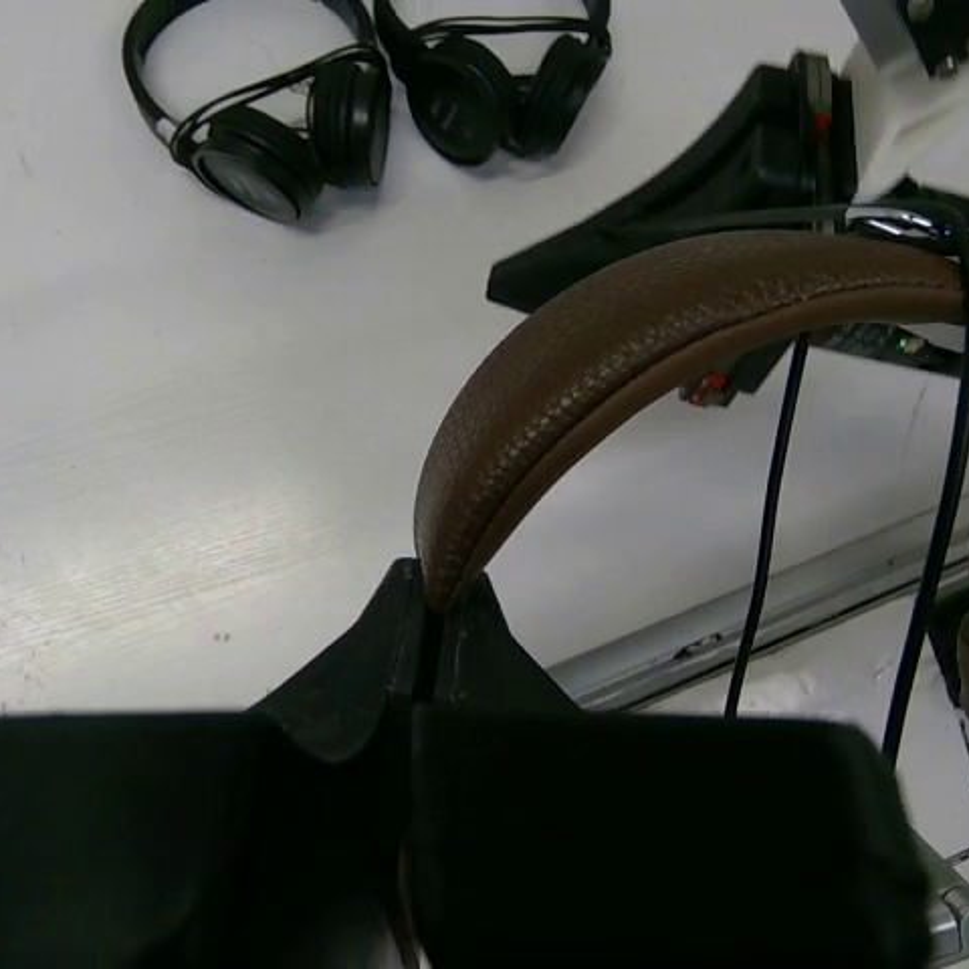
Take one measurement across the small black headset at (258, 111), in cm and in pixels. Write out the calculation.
Real size ~ 14.0 cm
Opposite edges: (140, 111), (388, 111)
Size in the image = 388 - 140 = 248 px
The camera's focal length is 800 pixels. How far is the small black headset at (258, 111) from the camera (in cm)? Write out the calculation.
Distance = focal length * real size / size in the image = 800 * 14.0 / 248 = 45.2 cm
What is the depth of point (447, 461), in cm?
12.0
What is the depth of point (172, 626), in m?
0.439
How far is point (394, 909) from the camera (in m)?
0.070
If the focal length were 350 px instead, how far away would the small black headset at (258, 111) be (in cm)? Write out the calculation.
Distance = focal length * real size / size in the image = 350 * 14.0 / 248 = 19.8 cm
